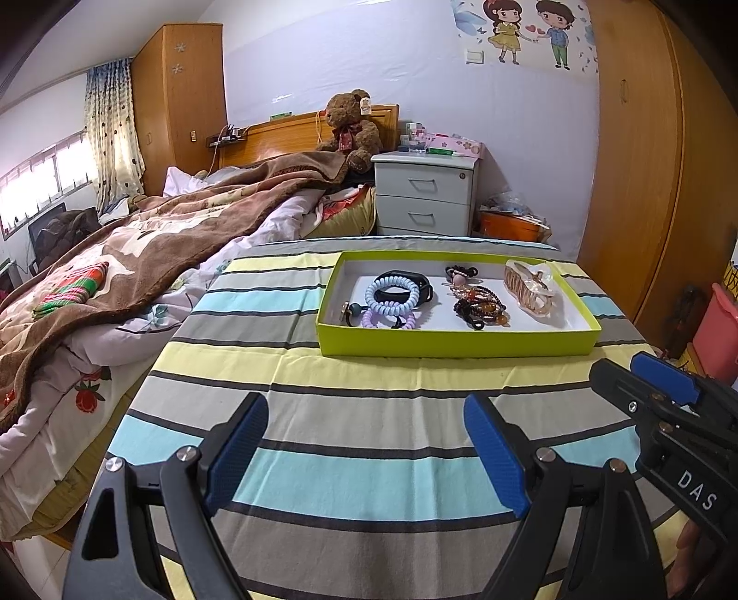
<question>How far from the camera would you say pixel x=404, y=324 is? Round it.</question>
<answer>27 cm</answer>
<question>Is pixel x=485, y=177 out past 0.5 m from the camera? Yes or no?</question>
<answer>yes</answer>
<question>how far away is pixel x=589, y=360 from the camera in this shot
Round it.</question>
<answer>22 cm</answer>
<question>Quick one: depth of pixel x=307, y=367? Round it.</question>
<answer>24 cm</answer>
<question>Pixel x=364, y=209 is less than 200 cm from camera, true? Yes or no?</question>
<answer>yes</answer>
